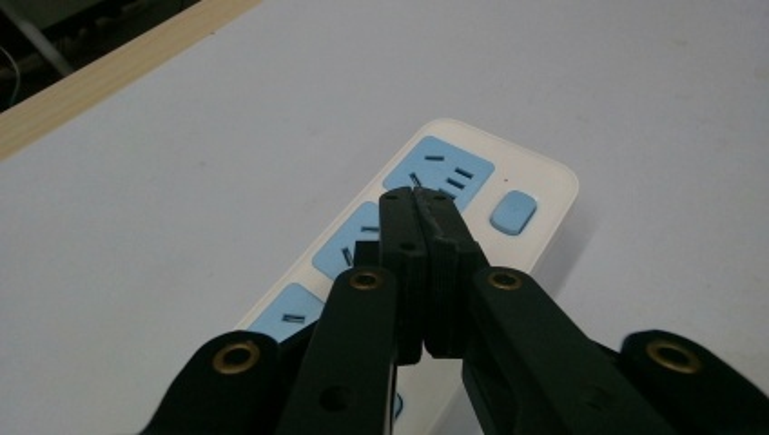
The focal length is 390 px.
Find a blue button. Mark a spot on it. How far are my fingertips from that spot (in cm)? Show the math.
Where the fingertips would meet: pixel (420, 240), depth ≈ 11.2 cm
Blue button: pixel (514, 212), depth ≈ 14.4 cm
Forward = object depth - fingertip depth = 14.4 - 11.2 = 3.2 cm
Right of the fingertips ≈ 3.8 cm
Down from the fingertips ≈ -0.8 cm
Total distance = √(forward² + right² + down²) = √(3.2² + 3.8² + (-0.8)²) = 5.0 cm
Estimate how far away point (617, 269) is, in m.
0.154
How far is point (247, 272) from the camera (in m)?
0.177
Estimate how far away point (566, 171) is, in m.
0.154
